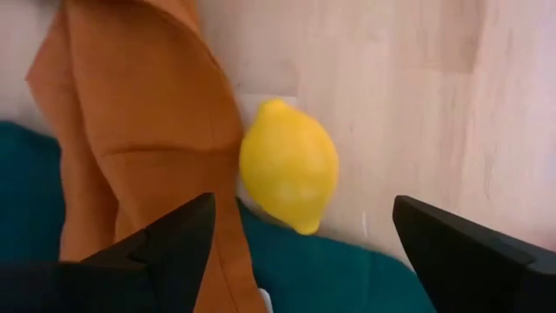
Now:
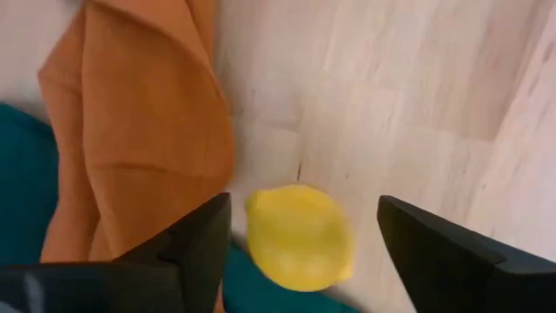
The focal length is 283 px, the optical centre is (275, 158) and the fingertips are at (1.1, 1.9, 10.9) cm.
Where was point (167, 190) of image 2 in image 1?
[180, 167]
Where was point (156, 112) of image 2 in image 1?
[156, 92]
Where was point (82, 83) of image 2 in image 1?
[74, 77]
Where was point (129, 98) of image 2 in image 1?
[127, 83]
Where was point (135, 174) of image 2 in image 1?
[146, 155]
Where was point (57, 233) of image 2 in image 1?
[72, 232]
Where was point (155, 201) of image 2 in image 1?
[171, 179]
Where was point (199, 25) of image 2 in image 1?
[186, 1]
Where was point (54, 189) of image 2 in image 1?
[60, 198]
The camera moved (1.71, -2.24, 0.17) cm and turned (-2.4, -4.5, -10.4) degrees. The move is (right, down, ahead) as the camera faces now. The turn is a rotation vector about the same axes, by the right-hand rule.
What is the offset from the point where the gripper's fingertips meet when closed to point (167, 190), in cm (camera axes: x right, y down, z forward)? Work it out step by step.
Match in image 1: (180, 167)
Lens distortion: small
Without the rotation = (180, 167) rotated by (2.4, 4.5, 10.4) degrees = (205, 140)
Shift in y = 140 − 190 = -50 px
Pixels from centre = 140 − 158 = -18 px
Depth = (focal length × move down − pixels from centre × move ahead) ÷ shift = (283 × (-2.24) − (-18) × 0.17) ÷ (-50) = (-633.92 − (-3.06)) ÷ (-50) = -630.86 ÷ (-50) = 12.6 cm
Right of the camera = (x − centre x) × depth ÷ focal length = (167 − 275) × 12.6 ÷ 283 = -4.8 cm
Down from the camera = (y − centre y) × depth ÷ focal length = (190 − 158) × 12.6 ÷ 283 = 1.4 cm
Offset = (right, down, depth) − fingertips = (-4.8, 1.4, 12.6) − (1.1, 1.9, 10.9) = (-5.9, -0.5, 1.7) cm
Between the fingers? no
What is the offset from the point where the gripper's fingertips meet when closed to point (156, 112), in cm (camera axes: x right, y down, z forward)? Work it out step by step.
Match in image 1: (156, 92)
Lens distortion: small
Without the rotation = (156, 92) rotated by (2.4, 4.5, 10.4) degrees = (195, 63)
Shift in y = 63 − 112 = -49 px
Pixels from centre = 63 − 158 = -95 px
Depth = (focal length × move down − pixels from centre × move ahead) ÷ shift = (283 × (-2.24) − (-95) × 0.17) ÷ (-49) = (-633.92 − (-16.15)) ÷ (-49) = -617.77 ÷ (-49) = 12.6 cm
Right of the camera = (x − centre x) × depth ÷ focal length = (156 − 275) × 12.6 ÷ 283 = -5.3 cm
Down from the camera = (y − centre y) × depth ÷ focal length = (112 − 158) × 12.6 ÷ 283 = -2.0 cm
Offset = (right, down, depth) − fingertips = (-5.3, -2.0, 12.6) − (1.1, 1.9, 10.9) = (-6.4, -3.9, 1.7) cm
Between the fingers? no
